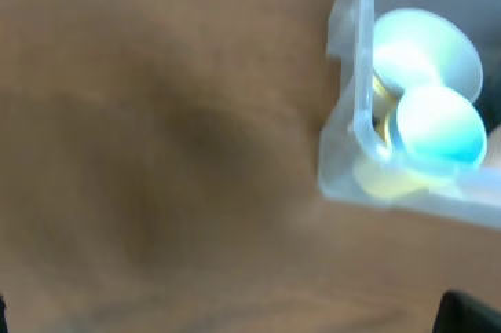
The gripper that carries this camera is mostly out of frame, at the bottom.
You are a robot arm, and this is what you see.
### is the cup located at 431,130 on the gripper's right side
Yes

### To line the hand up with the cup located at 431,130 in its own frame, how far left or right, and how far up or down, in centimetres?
You'd move 17.7 centimetres right and 6.5 centimetres down.

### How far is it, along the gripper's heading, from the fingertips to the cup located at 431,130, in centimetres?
Still 26.3 centimetres.

